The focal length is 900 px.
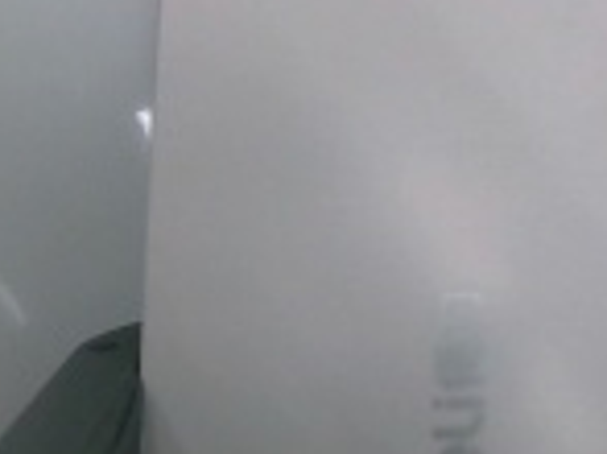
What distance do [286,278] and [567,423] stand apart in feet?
0.090

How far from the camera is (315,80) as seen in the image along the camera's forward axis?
84mm

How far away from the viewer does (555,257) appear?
78 mm

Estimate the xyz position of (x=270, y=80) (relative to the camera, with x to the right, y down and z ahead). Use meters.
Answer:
(-0.003, -0.013, 0.085)

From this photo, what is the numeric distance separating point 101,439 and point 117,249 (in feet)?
0.170

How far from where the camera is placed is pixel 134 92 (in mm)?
126

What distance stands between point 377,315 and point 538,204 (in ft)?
0.057

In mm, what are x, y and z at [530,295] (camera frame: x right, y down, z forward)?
(20, 6, 77)

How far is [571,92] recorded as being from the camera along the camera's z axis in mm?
82

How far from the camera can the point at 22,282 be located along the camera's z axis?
123 mm

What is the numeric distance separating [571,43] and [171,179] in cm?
3.9

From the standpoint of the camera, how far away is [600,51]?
0.083 m

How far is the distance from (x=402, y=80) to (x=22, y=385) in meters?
0.068

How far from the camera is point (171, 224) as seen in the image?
0.083 meters

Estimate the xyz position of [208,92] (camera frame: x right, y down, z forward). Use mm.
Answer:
(-9, -12, 85)

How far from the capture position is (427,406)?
0.075m

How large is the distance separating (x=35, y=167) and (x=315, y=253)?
60 millimetres

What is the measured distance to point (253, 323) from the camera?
0.260 ft
